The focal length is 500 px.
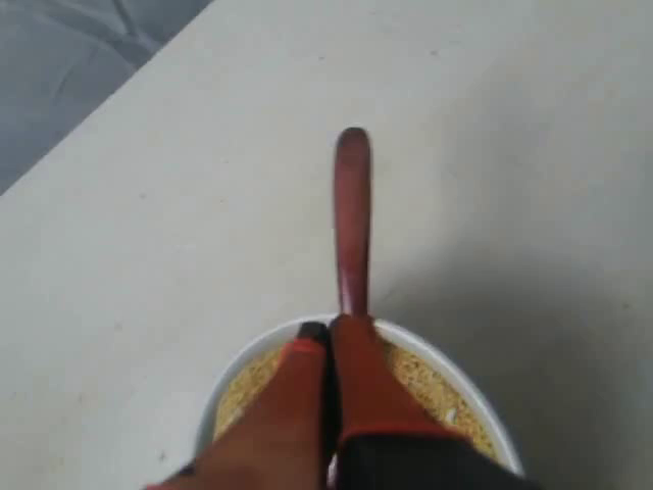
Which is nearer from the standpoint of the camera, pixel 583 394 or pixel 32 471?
pixel 583 394

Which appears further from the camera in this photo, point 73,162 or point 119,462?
point 73,162

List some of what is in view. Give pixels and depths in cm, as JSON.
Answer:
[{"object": "wooden spoon", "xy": [352, 205], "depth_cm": 18.5}, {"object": "yellow-tan grain", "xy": [440, 388], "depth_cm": 17.2}]

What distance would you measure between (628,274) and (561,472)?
7.9cm

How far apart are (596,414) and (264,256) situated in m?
0.163

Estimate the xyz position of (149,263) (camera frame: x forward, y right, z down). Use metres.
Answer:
(0.302, -0.105, 0.024)

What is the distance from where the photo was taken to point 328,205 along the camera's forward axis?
0.256 m

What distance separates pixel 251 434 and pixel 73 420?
28.4 centimetres

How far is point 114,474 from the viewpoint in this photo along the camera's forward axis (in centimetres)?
28.3

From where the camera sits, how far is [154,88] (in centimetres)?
33.0

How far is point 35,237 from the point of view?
13.91 inches

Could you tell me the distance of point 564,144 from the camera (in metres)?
0.211

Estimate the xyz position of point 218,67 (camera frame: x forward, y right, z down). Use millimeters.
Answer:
(308, -65, -95)

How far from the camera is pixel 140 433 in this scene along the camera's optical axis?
281 mm

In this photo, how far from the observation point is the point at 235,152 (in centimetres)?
28.9

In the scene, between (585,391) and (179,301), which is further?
(179,301)

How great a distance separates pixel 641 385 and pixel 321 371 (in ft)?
0.497

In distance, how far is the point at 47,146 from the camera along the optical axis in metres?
0.531
